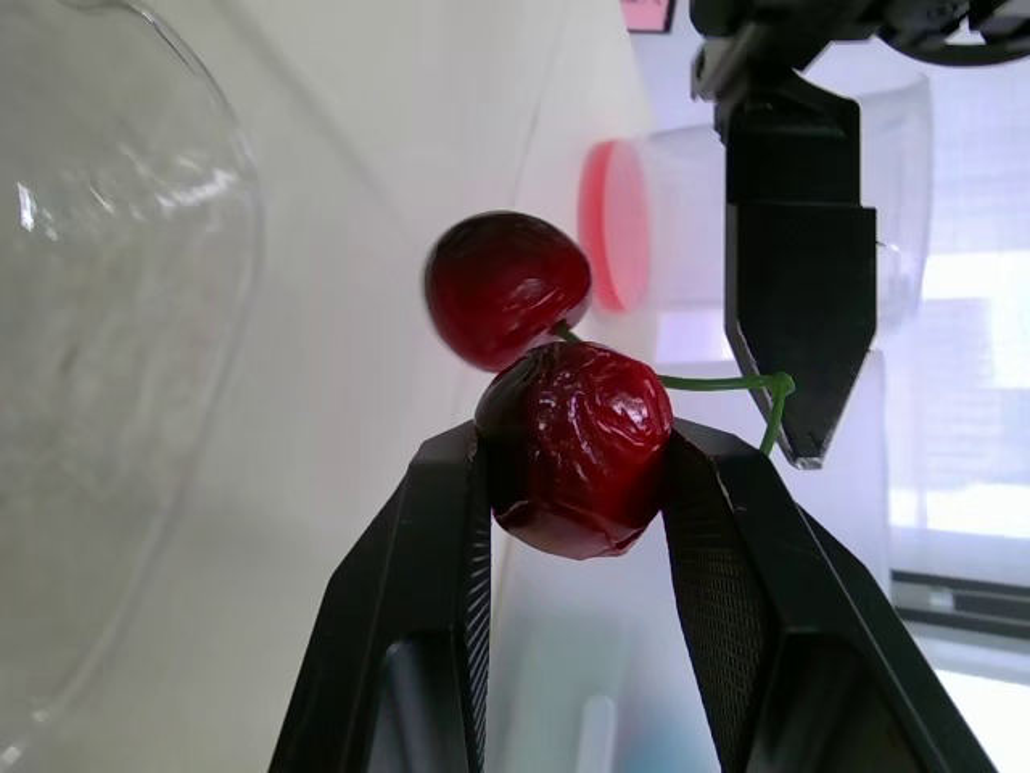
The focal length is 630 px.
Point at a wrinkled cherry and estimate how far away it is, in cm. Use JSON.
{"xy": [506, 277], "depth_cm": 10.8}
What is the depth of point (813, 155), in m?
0.132
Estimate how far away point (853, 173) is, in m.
0.129
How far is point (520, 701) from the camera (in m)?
0.366
